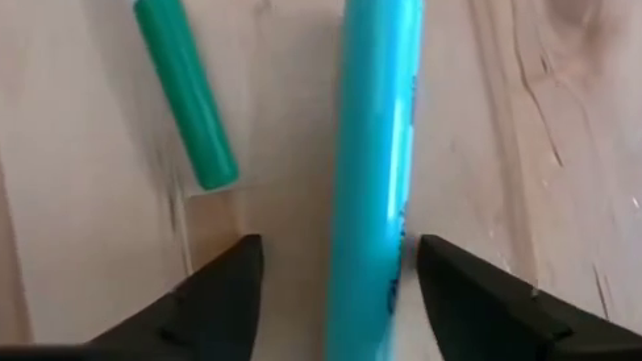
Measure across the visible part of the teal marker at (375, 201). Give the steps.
Real size ≈ 1.3 cm
Opposite edges: (333, 199), (406, 203)
Size in the image = sqrt((406 - 333)^2 + (203 - 199)^2) = 73 px
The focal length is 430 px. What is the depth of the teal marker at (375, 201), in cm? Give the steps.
Depth = focal length * real size / size in the image = 430 * 1.3 / 73 = 7.7 cm
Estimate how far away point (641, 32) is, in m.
0.090
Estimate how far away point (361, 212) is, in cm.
7.4
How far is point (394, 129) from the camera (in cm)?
7.1
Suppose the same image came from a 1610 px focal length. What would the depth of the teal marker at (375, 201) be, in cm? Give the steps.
Depth = focal length * real size / size in the image = 1610 * 1.3 / 73 = 28.7 cm
